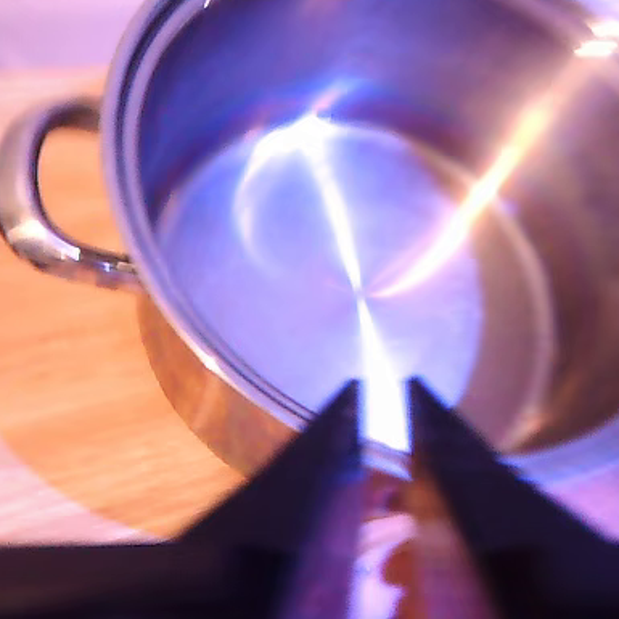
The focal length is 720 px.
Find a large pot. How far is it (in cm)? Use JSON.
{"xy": [391, 161], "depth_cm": 39.0}
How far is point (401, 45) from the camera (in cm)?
34.5
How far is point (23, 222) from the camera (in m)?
0.216
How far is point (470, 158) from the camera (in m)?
0.388
